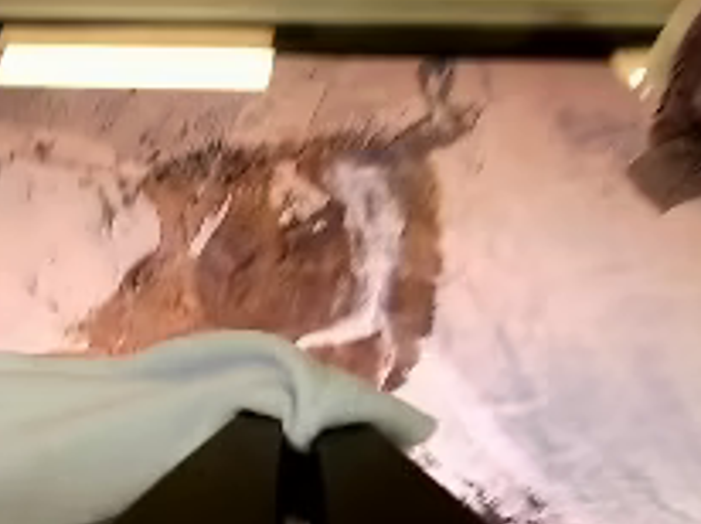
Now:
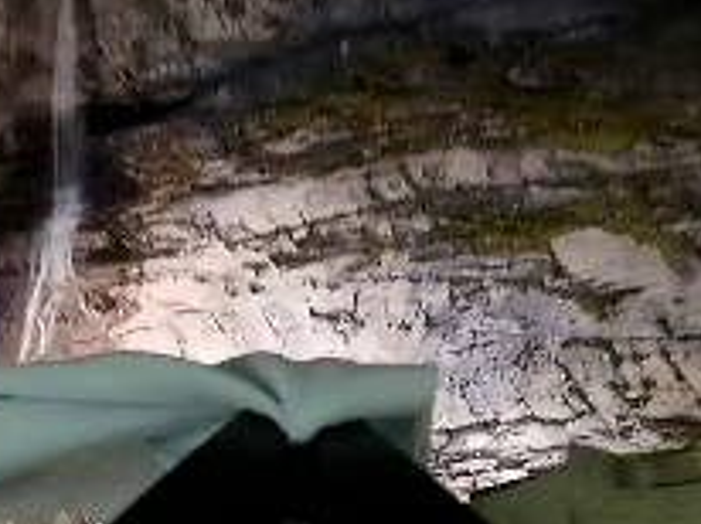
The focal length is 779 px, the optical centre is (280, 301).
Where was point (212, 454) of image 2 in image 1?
on the gripper
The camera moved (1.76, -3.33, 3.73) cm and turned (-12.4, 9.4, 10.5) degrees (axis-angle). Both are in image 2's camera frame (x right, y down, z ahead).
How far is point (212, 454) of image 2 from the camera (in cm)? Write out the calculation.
In image 1: it moves with the camera, so can't triangulate
Depth by eye ~ 12.5 cm
